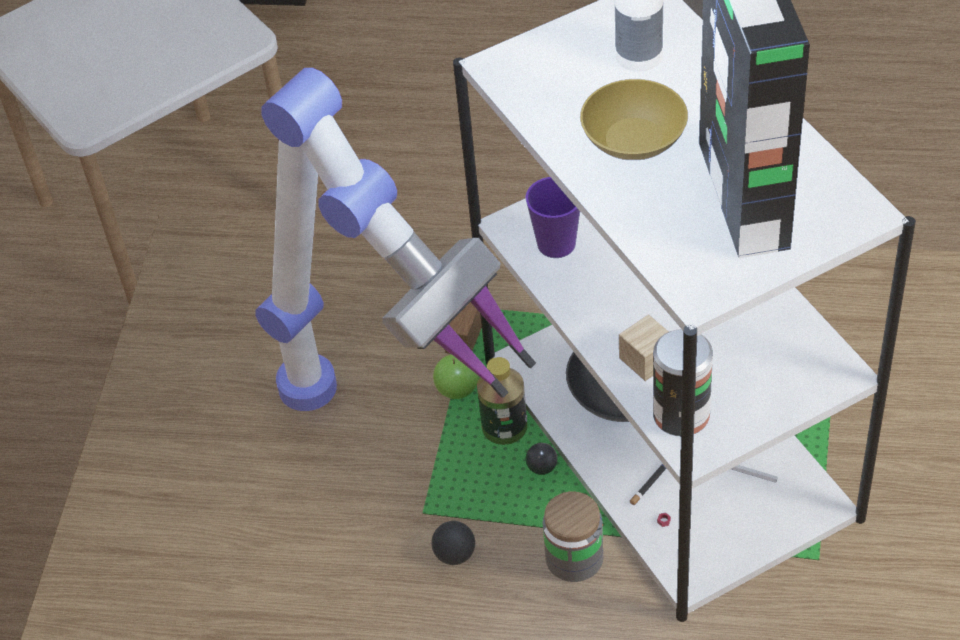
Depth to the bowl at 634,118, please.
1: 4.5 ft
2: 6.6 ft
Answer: 2: 6.6 ft
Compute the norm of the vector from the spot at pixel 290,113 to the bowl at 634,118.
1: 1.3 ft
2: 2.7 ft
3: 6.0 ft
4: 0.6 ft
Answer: 1: 1.3 ft
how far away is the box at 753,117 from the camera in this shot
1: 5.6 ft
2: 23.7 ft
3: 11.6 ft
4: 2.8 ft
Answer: 1: 5.6 ft
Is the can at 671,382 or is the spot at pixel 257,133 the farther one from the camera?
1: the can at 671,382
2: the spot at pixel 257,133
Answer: 2: the spot at pixel 257,133
